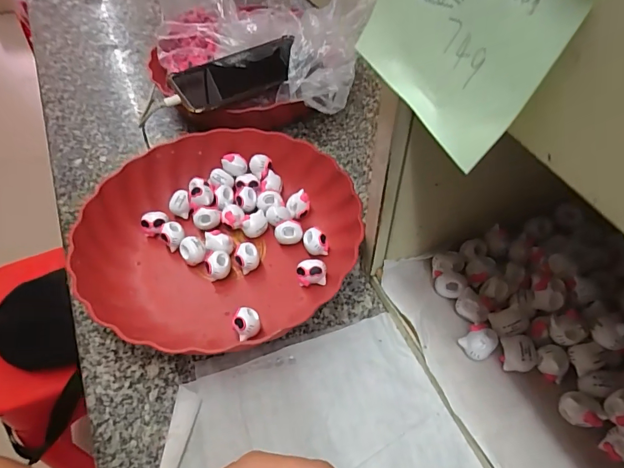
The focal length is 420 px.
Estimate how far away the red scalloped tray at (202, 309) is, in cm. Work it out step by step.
Edges: (68, 239), (363, 237)
Physical span ≈ 26.9 cm
Apparent span = sqrt((363 - 68)^2 + (239 - 237)^2) = 295 px
Depth = focal length * physical span / apparent span = 420 * 26.9 / 295 = 38.3 cm
